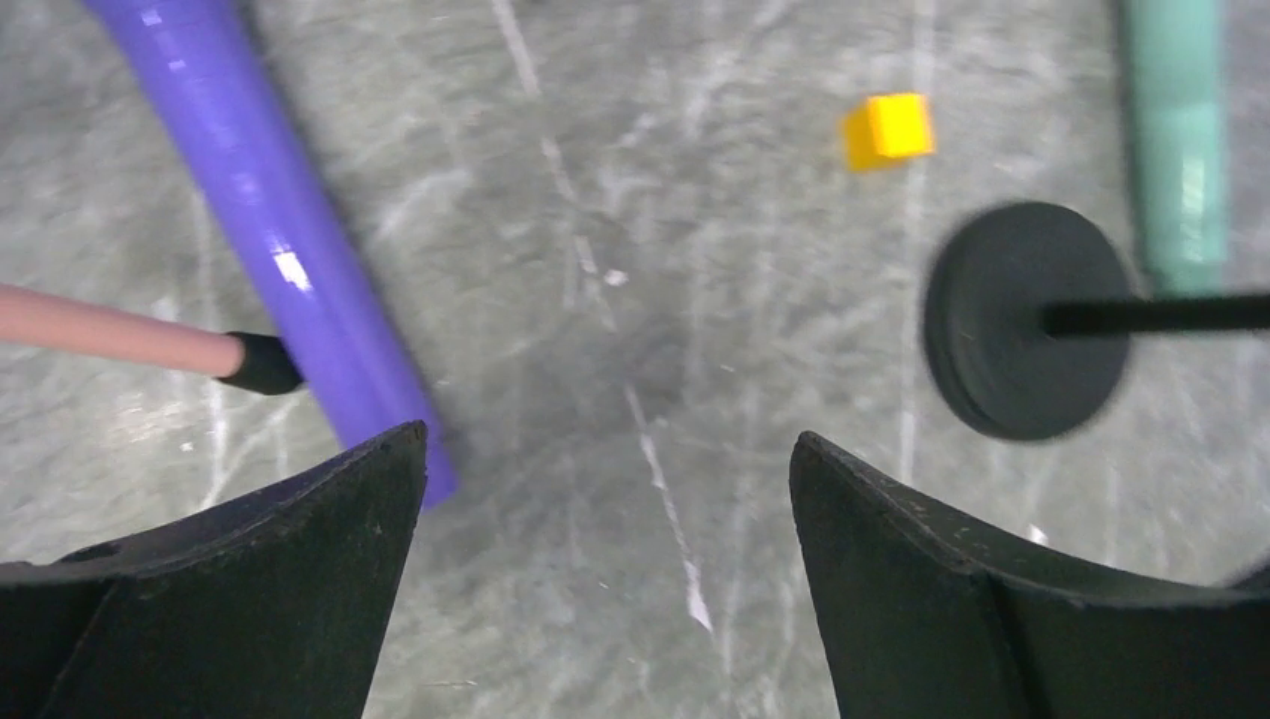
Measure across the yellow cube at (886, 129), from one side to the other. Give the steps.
Actual size ≈ 2.8 cm
Edge pixels: (881, 96), (892, 164)
Apparent size = √((892 − 881)² + (164 − 96)²) = 69 px
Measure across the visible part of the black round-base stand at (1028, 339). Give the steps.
Actual size ≈ 11.0 cm
Edge pixels: (1028, 202), (1028, 439)
Apparent size = 439 − 202 = 237 px
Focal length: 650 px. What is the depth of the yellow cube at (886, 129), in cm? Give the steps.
Depth = focal length × actual size ÷ apparent size = 650 × 2.8 ÷ 69 = 26.4 cm
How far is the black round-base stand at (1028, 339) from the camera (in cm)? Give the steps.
Depth = focal length × actual size ÷ apparent size = 650 × 11.0 ÷ 237 = 30.2 cm
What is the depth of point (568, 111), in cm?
25.6
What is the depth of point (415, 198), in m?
0.241
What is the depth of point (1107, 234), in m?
0.328
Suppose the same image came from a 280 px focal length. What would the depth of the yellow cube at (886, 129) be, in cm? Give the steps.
Depth = focal length × actual size ÷ apparent size = 280 × 2.8 ÷ 69 = 11.4 cm
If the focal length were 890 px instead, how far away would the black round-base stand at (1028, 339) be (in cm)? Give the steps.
Depth = focal length × actual size ÷ apparent size = 890 × 11.0 ÷ 237 = 41.3 cm
